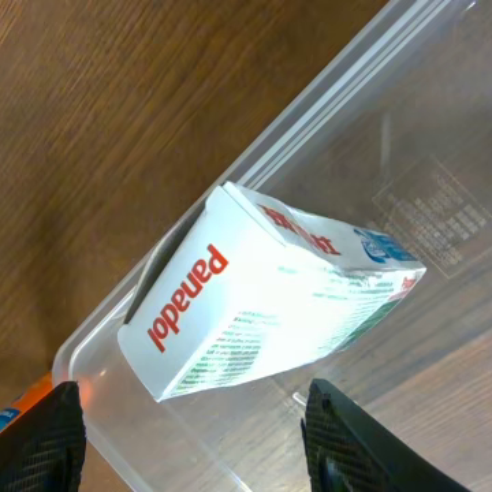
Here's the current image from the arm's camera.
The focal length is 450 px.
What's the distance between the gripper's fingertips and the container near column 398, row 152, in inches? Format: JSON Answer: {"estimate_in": 5.9}
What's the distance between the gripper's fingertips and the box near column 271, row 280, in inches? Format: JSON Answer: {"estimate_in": 1.2}
